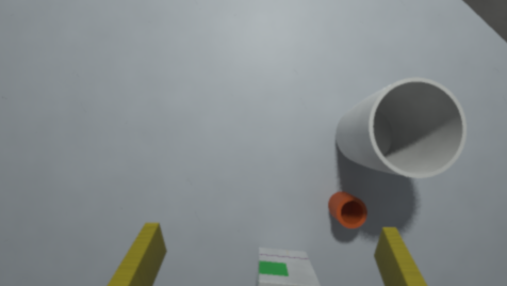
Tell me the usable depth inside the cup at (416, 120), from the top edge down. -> 0.107 meters
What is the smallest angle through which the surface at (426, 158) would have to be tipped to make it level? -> 89°
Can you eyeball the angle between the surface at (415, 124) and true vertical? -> 3°
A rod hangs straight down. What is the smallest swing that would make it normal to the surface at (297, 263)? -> 90°
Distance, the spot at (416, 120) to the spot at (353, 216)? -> 0.127 meters
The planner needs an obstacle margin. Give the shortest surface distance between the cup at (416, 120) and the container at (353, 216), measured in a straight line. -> 0.035 meters
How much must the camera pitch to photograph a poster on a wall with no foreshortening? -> 88°
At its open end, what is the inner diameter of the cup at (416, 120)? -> 0.075 meters
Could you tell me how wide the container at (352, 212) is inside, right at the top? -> 0.025 meters
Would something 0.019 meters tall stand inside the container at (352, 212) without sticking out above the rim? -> Yes
